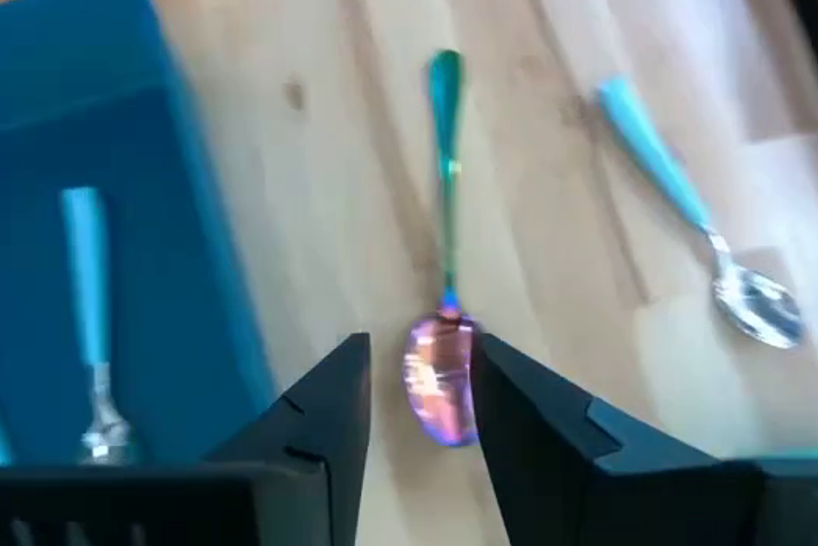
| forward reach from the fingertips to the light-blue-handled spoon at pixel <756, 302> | 14 centimetres |
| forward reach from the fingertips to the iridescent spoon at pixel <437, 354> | 11 centimetres |
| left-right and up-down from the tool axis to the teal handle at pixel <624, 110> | right 11 centimetres, up 4 centimetres |
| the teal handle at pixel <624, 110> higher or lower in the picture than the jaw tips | higher |
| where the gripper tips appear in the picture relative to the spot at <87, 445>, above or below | above |
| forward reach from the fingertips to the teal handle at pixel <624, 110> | 18 centimetres |
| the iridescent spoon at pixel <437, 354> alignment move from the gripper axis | right 1 centimetre, down 6 centimetres |
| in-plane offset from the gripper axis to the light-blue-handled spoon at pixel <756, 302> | right 18 centimetres, down 4 centimetres |
